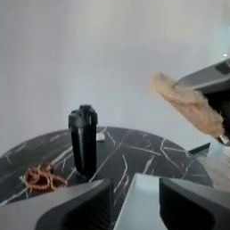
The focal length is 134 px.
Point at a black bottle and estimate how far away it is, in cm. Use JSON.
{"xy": [82, 139], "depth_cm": 36.9}
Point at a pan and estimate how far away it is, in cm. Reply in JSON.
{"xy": [141, 222], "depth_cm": 24.5}
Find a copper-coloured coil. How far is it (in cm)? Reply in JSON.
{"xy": [43, 176], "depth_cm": 34.4}
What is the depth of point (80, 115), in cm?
35.5
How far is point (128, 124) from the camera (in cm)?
117.0
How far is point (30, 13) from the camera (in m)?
0.64
